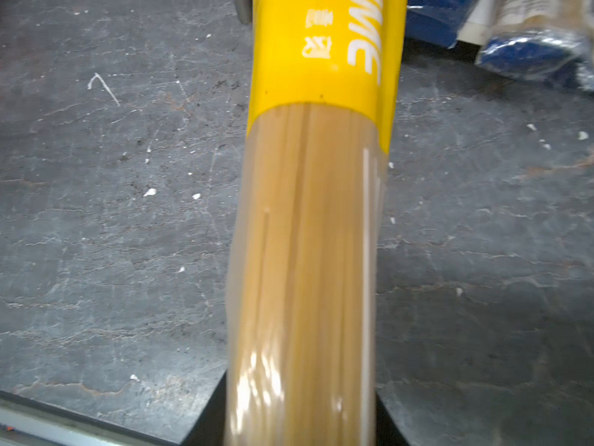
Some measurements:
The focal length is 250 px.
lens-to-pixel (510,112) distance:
26.6 cm.
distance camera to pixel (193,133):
28.7 cm.
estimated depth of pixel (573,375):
19.3 cm.
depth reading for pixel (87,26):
35.5 cm.
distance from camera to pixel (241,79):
30.5 cm.
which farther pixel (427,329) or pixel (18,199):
Pixel (18,199).
